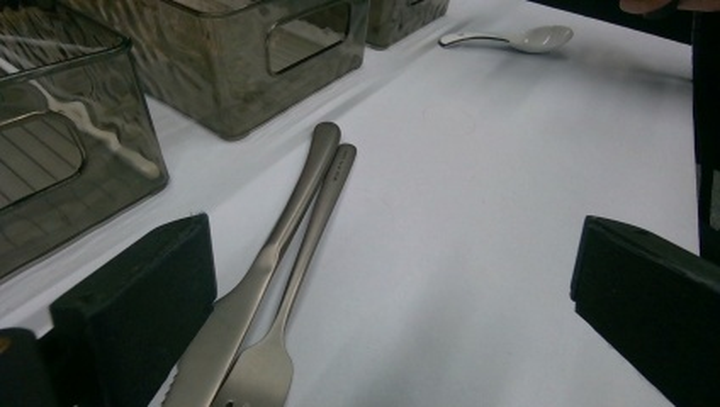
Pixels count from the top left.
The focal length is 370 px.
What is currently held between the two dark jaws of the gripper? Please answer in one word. Nothing
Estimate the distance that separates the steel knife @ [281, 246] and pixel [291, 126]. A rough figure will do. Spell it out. eleven centimetres
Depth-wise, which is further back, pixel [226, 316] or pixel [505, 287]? pixel [505, 287]
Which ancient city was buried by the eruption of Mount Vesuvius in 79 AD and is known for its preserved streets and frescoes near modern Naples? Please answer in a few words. The Roman city of Pompeii
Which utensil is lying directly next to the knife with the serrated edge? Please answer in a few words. A metal fork
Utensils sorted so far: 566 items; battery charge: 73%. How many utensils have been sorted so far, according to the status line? A total of 566 items have been sorted so far.
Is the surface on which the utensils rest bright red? No, the surface is white.
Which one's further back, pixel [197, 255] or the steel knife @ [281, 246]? the steel knife @ [281, 246]
